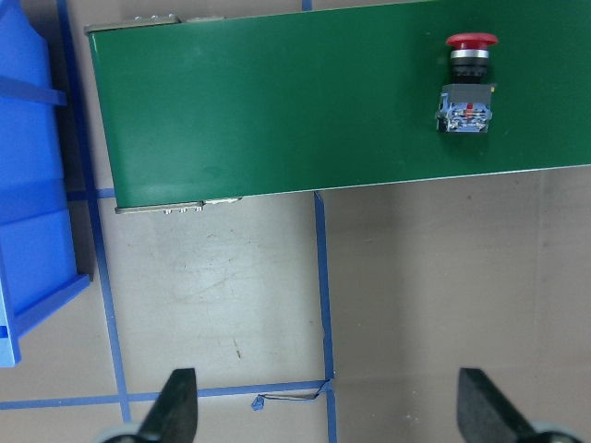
**Question:** Which is closer: pixel (171, 280), pixel (146, 76)?
**Answer:** pixel (146, 76)

**Question:** What depth does the camera see pixel (111, 345) at, in cm?
**Answer:** 48.5 cm

**Question:** What is the true 3D distance from pixel (146, 76) to pixel (390, 405), in cm?
**Answer:** 43.7 cm

**Question:** Tell me the distance from the viewpoint to pixel (390, 405). Answer in cm.
**Answer:** 50.3 cm

